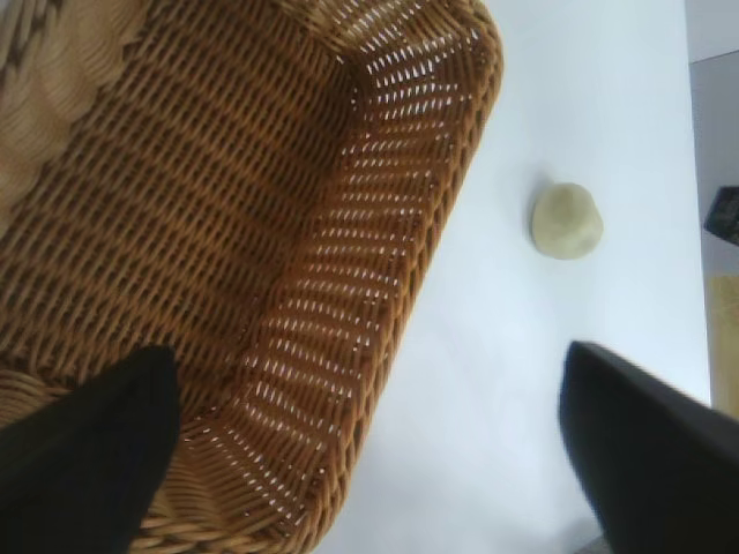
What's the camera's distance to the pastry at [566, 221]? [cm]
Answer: 45.8 cm
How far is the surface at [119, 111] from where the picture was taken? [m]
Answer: 0.271 m
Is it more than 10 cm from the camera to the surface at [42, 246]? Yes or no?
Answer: Yes
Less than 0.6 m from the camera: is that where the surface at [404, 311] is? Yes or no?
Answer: Yes
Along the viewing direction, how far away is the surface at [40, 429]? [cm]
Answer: 8.4 cm
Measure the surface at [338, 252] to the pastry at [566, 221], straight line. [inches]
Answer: 8.9 in
